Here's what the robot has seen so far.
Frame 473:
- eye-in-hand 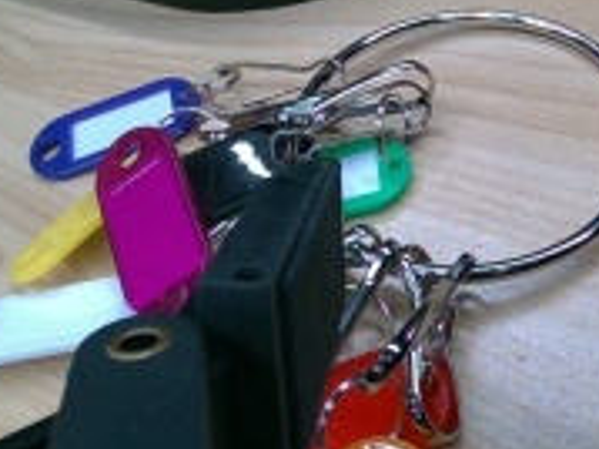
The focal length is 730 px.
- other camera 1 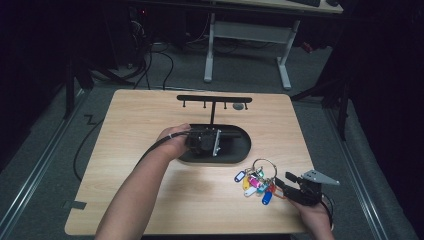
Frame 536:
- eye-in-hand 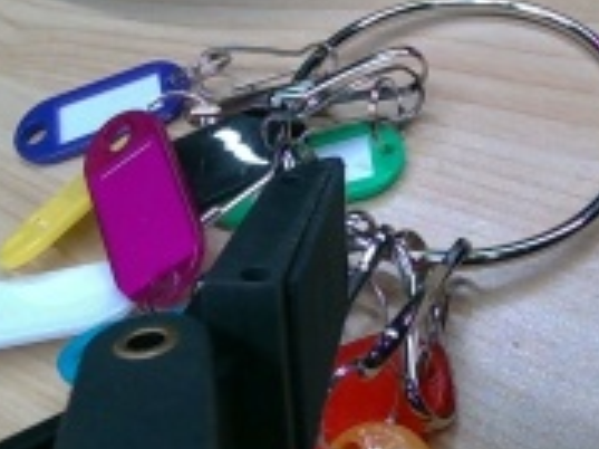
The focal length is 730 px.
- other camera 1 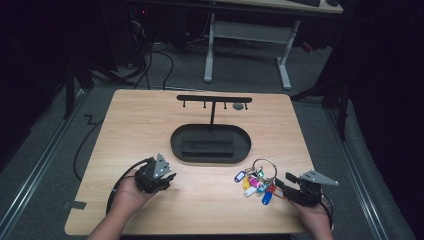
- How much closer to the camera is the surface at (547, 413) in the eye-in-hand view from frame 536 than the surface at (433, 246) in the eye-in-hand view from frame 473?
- 30 millimetres
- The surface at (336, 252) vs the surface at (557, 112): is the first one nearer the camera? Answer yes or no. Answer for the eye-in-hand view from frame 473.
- yes
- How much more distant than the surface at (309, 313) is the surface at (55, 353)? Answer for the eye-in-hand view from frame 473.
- 78 millimetres
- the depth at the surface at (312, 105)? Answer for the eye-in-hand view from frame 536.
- 171 millimetres
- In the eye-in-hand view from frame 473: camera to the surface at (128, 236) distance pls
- 164 millimetres
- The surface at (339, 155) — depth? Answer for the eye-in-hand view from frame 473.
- 174 millimetres
